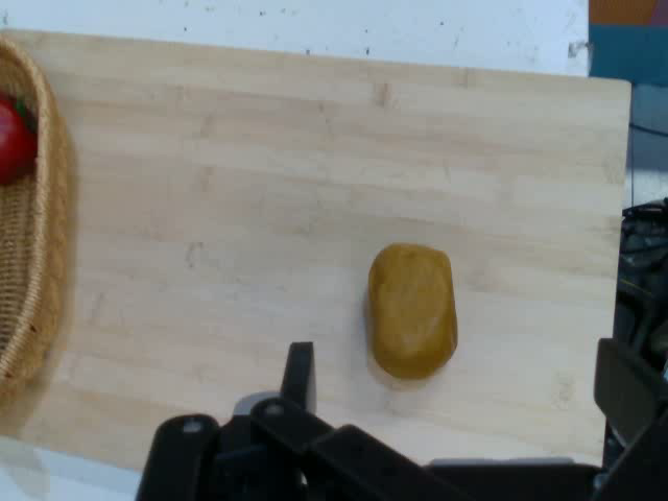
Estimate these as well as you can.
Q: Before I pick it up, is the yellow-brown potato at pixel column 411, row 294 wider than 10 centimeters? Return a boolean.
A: false
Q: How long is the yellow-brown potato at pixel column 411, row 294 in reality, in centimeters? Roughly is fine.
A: 9 centimeters
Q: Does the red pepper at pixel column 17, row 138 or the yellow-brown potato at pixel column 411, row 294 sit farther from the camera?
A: the red pepper
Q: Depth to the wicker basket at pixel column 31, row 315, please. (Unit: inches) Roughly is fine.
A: 17 inches
